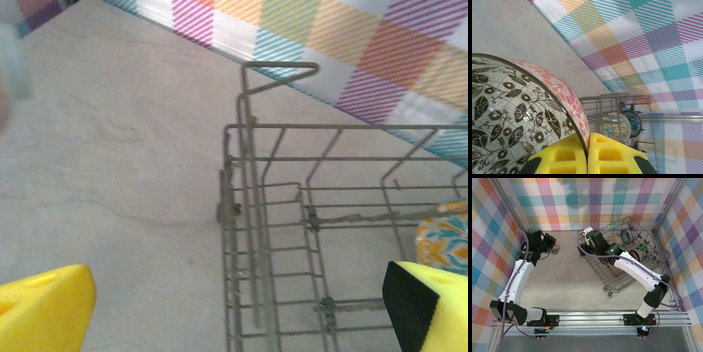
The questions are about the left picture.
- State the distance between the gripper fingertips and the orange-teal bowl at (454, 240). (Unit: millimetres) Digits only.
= 409
